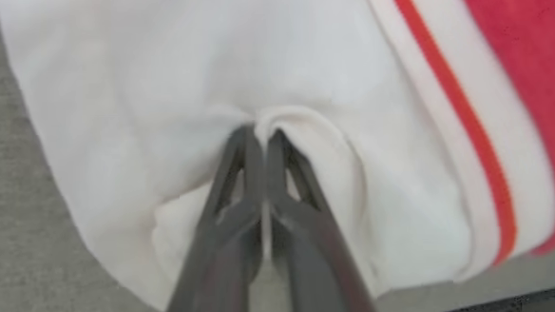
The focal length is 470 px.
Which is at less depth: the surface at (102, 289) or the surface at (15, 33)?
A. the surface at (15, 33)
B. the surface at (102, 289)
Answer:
A
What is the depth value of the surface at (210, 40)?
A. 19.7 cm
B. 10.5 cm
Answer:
B
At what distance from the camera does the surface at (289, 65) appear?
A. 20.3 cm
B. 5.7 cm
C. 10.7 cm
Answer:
C
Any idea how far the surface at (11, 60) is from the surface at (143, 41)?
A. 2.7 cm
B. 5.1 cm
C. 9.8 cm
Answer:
A
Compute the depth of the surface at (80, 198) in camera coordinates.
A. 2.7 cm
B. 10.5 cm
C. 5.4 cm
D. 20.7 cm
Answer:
B
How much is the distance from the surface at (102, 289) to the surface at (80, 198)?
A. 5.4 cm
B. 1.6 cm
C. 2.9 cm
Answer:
C
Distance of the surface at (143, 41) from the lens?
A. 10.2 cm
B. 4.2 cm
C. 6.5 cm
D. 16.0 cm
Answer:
A
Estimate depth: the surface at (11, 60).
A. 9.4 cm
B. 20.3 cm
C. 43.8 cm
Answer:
A
